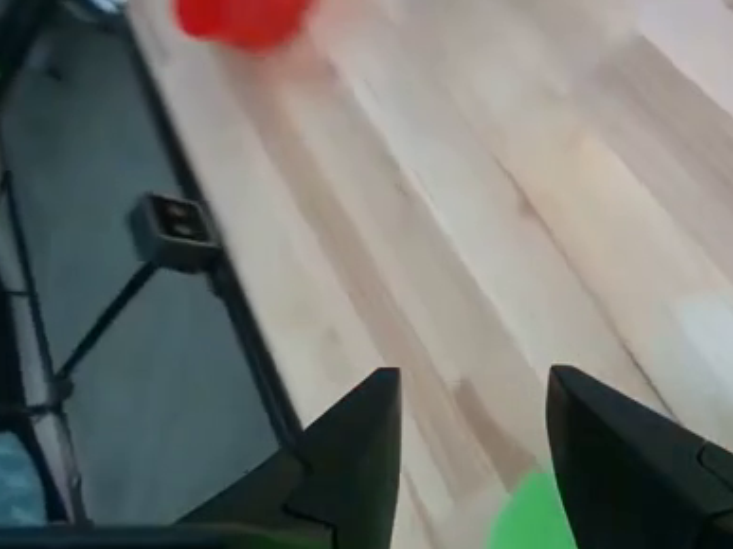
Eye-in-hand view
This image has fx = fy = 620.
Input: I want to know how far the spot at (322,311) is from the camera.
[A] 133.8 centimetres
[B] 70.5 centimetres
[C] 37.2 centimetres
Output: [C]
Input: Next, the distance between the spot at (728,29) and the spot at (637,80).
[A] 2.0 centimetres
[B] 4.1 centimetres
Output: [B]
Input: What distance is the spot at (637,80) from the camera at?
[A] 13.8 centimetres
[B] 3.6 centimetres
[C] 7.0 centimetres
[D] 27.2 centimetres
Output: [D]
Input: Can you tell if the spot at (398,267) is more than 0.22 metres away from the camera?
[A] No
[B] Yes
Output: [B]
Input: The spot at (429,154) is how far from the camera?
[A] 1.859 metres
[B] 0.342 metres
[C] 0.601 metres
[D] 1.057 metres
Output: [B]
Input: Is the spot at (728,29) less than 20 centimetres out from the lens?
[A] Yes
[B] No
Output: [B]
